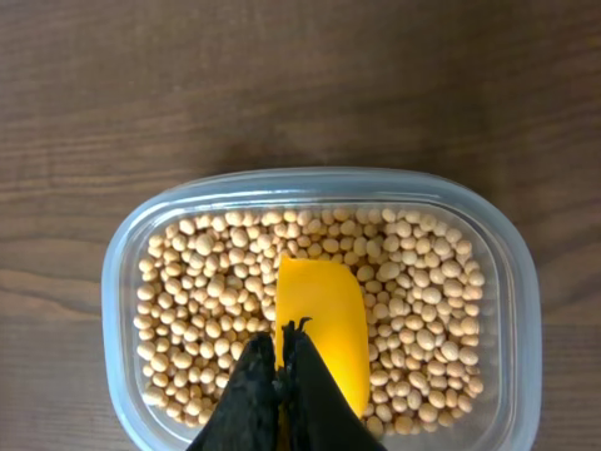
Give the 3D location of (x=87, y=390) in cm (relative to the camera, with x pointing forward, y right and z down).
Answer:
(24.6, -13.5, 10.5)

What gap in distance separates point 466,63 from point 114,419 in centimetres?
28.3

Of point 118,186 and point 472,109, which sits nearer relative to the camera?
point 472,109

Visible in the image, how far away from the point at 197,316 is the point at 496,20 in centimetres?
19.5

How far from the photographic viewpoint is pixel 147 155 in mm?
230

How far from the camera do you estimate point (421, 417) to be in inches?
6.46

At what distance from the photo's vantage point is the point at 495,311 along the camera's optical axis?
0.490 ft

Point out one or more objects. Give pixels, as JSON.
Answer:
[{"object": "yellow scoop", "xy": [322, 307]}, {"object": "clear tub", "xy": [321, 178]}]

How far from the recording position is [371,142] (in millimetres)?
211

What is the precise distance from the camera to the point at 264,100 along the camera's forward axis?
0.714 feet

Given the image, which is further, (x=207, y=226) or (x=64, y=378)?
(x=64, y=378)

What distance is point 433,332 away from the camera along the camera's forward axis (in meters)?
0.167

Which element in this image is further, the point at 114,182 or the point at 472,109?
the point at 114,182

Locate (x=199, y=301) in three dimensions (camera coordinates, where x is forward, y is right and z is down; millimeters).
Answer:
(171, -43, 32)

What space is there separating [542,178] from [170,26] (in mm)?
209

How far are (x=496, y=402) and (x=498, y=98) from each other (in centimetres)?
13.6

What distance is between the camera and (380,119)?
210 millimetres

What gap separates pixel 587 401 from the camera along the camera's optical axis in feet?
0.674
